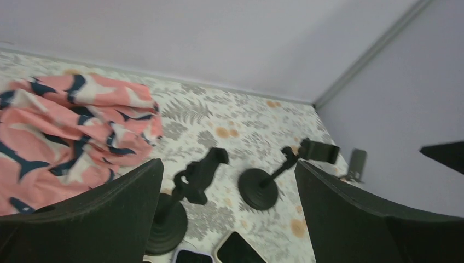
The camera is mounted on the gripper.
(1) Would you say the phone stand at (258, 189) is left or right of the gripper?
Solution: right
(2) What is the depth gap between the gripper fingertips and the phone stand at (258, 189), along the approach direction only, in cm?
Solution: 18.4
